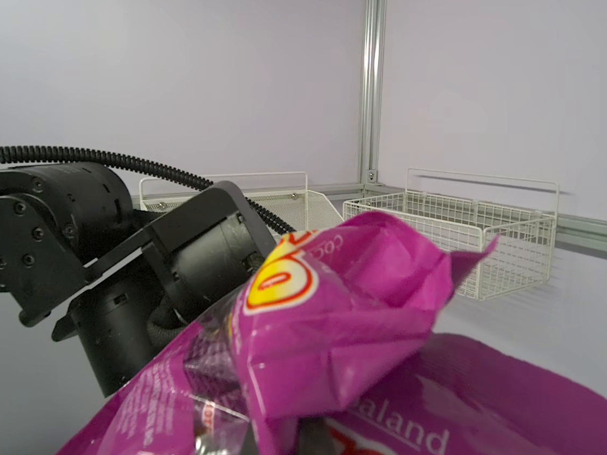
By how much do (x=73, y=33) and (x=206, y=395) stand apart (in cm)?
61.5

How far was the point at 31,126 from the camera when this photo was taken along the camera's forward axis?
1.670 ft

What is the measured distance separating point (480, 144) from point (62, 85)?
0.661 m

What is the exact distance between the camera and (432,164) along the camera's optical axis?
686 mm

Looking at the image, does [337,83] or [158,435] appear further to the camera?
[337,83]

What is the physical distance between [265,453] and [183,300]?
0.128 m

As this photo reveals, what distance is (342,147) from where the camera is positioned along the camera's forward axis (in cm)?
79.3

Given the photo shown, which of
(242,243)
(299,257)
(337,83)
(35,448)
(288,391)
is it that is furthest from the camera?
(337,83)

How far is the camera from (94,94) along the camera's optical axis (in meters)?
0.542

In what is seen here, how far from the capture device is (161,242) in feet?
0.612

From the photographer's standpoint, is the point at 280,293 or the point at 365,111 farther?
the point at 365,111

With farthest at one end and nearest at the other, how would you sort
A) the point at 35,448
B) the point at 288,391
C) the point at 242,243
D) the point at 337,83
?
the point at 337,83 > the point at 35,448 > the point at 242,243 > the point at 288,391

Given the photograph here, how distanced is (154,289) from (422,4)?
2.318ft

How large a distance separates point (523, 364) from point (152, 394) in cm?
10.3

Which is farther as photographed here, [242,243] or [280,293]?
[242,243]

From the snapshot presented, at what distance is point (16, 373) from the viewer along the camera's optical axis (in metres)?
0.558

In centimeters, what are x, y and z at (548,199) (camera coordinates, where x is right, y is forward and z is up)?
(33.9, 52.4, 3.9)

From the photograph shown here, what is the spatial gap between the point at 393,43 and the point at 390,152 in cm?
20.9

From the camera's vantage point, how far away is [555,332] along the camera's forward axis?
1.780 feet

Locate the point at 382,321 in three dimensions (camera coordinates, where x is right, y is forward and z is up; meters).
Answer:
(0.017, 0.081, -0.019)

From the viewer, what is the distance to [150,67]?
575 millimetres

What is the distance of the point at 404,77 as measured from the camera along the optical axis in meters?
0.725

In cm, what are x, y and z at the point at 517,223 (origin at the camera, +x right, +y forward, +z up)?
(30.5, 54.0, 0.7)
